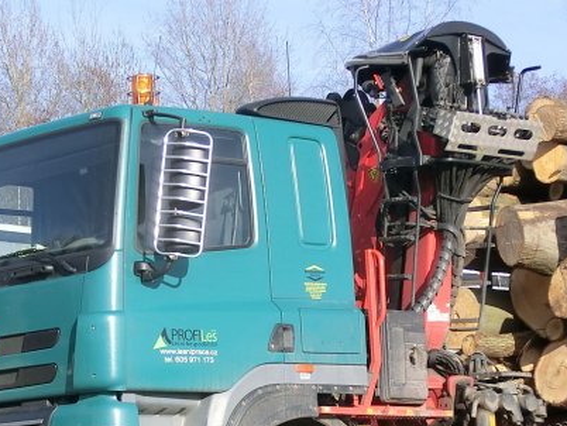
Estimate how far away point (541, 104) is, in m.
11.867
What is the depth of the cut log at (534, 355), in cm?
1161.7
